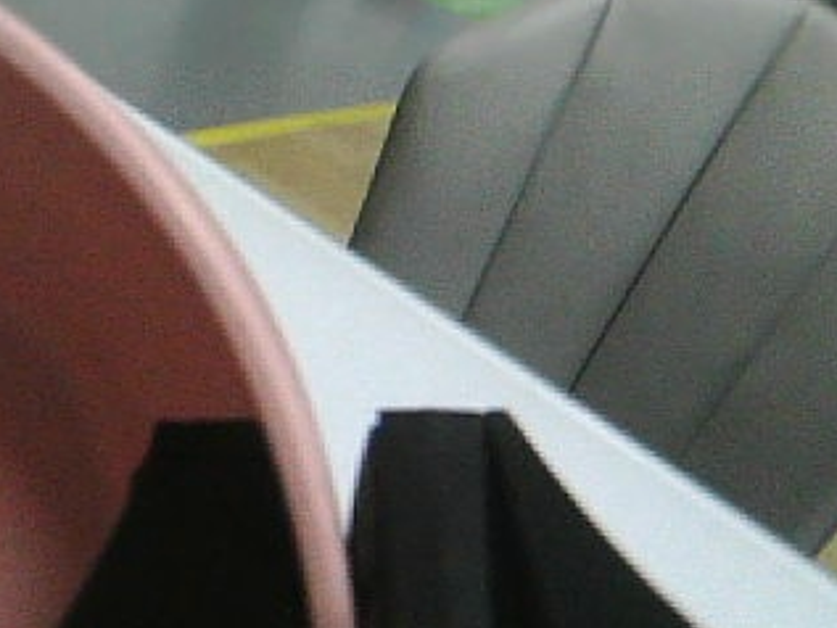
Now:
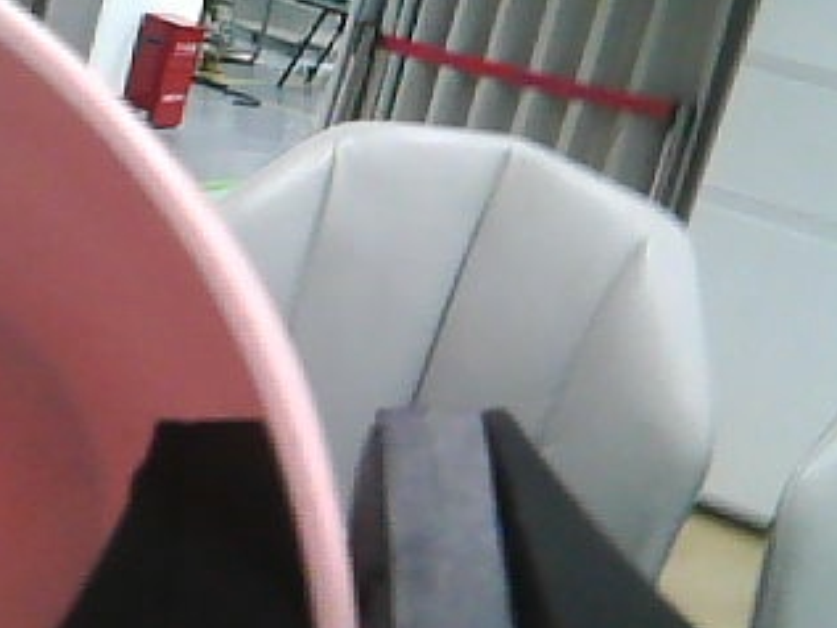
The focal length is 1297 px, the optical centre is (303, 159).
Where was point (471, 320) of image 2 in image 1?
[722, 192]
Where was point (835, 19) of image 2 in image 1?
out of view
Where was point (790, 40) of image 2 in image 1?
out of view
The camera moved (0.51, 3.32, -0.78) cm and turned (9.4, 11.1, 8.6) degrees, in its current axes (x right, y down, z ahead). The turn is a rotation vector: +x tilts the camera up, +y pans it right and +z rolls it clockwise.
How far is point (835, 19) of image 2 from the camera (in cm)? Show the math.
Match in image 1: out of view, so can't triangulate
Estimated depth ≈ 277.1 cm
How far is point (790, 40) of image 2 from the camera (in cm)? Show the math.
Match in image 1: out of view, so can't triangulate
Estimated depth ≈ 281.4 cm
